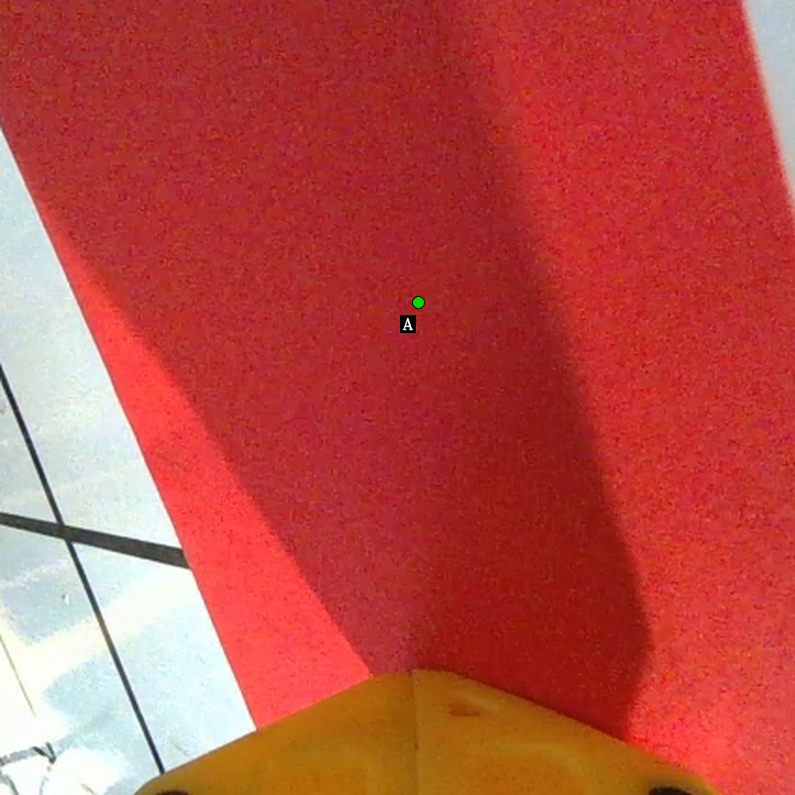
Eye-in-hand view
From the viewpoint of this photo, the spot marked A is 7.0 cm away.
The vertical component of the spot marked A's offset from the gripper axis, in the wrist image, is 5.3 cm up.
